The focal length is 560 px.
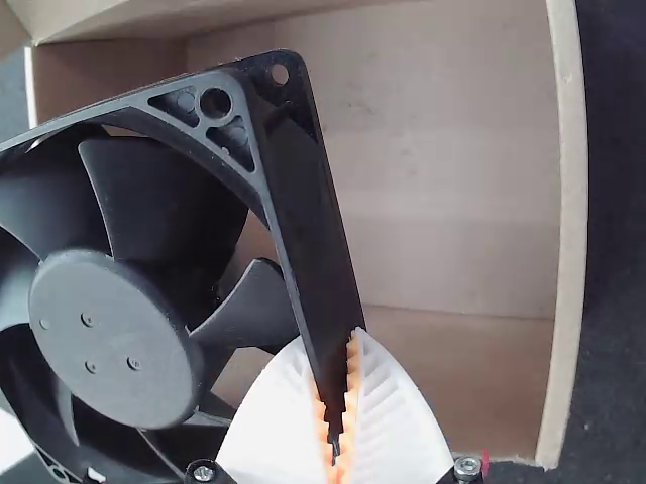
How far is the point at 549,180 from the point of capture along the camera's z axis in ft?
0.60

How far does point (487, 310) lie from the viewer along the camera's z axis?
0.681ft

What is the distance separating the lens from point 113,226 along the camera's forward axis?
0.409 feet

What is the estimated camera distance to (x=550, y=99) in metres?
0.17

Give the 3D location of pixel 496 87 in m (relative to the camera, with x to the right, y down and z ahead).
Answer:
(0.059, -0.059, 0.182)

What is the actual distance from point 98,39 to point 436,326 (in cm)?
17.1

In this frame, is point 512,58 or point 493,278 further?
point 493,278

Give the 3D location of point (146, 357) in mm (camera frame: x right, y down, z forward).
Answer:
(-47, 26, 133)

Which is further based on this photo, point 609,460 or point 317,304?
point 609,460

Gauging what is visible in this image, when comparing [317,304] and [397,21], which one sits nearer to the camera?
[317,304]

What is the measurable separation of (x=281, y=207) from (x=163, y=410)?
0.07 metres

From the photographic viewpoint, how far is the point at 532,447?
0.428 ft

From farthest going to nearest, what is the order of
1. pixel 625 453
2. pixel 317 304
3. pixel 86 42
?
pixel 625 453 → pixel 86 42 → pixel 317 304

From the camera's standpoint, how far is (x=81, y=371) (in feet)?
0.47

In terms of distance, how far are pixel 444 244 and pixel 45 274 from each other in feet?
0.47

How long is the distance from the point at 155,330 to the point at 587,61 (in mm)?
163

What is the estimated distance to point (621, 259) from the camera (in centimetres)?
18.0

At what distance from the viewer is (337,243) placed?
5.35 inches

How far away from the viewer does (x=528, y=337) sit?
188 millimetres

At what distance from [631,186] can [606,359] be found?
0.07 metres

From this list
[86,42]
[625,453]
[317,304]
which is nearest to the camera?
[317,304]

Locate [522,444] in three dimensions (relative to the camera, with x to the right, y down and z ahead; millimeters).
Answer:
(51, 51, 133)

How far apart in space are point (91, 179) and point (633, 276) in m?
0.18
